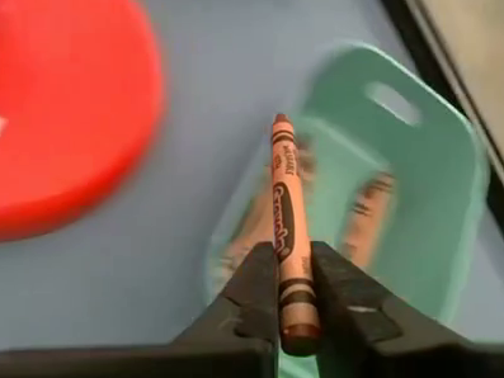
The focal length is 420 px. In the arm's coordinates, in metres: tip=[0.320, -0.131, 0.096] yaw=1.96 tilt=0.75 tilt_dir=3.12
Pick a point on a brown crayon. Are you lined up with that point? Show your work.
Brown crayon: at (283, 201)
Going straight down, the gripper lands at: (201, 298)
Error right in the image ≈ -0.002 m
Error up in the image ≈ 0.019 m
Image right, in the arm's axes = (cos(yaw), sin(yaw)) = (cos(1.96), sin(1.96)) = (-0.379, 0.925)
Image up, in the arm's axes = (-sin(yaw), cos(yaw)) = (-0.925, -0.379)
Move = error right * image right + error up * image up = -0.002 * (-0.379, 0.925) + 0.019 * (-0.925, -0.379) = (-0.017, -0.009) m
Goal = tip + move = (0.320, -0.131) + (-0.017, -0.009) = (0.303, -0.140) m
Length of the move = sqrt((-0.017)^2 + (-0.009)^2) = 0.019 m
Lined up (within 0.02 m)? 0.019 < 0.02, so yes
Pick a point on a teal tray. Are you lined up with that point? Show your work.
Teal tray: at (419, 189)
Going straight down, the gripper lands at: (201, 298)
Error right in the image ≈ 0.125 m
Error up in the image ≈ 0.065 m
Image right, in the arm's axes = (cos(yaw), sin(yaw)) = (cos(1.96), sin(1.96)) = (-0.379, 0.925)
Image up, in the arm's axes = (-sin(yaw), cos(yaw)) = (-0.925, -0.379)
Move = error right * image right + error up * image up = 0.125 * (-0.379, 0.925) + 0.065 * (-0.925, -0.379) = (-0.108, 0.091) m
Goal = tip + move = (0.320, -0.131) + (-0.108, 0.091) = (0.212, -0.040) m
Length of the move = sqrt((-0.108)^2 + 0.091^2) = 0.141 m
Lined up (within 0.02 m)? 0.141 >= 0.02, so no
